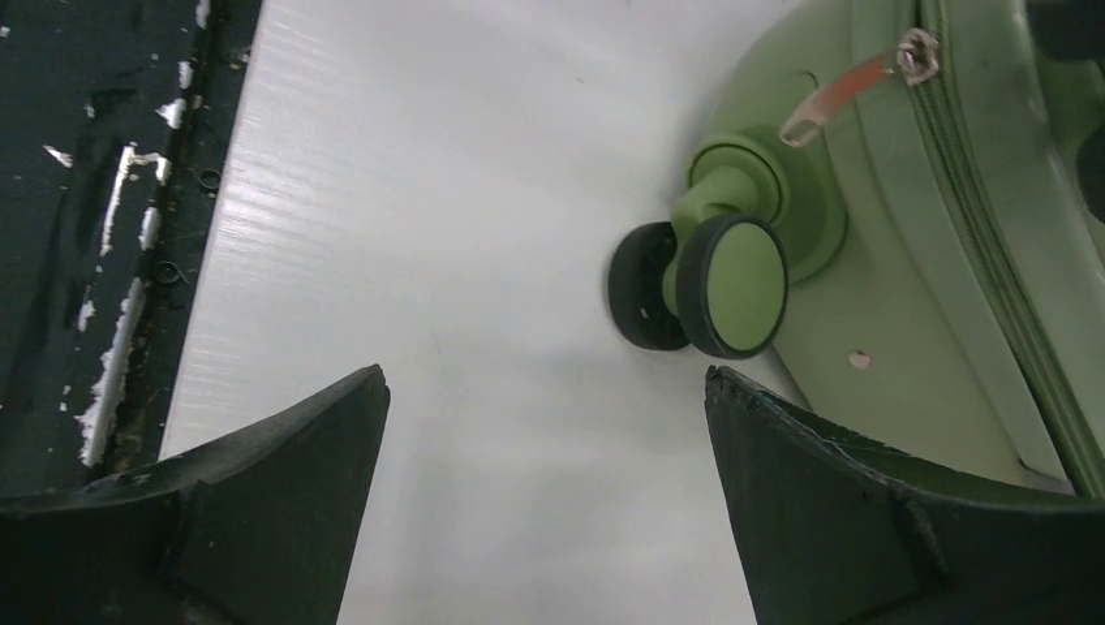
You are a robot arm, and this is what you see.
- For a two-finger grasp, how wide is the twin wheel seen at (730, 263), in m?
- approximately 0.043 m
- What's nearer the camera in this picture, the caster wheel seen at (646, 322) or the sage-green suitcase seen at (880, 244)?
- the sage-green suitcase
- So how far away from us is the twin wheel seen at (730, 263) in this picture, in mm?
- approximately 198 mm
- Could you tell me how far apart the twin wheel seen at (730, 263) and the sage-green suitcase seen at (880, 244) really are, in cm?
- approximately 5.2 cm
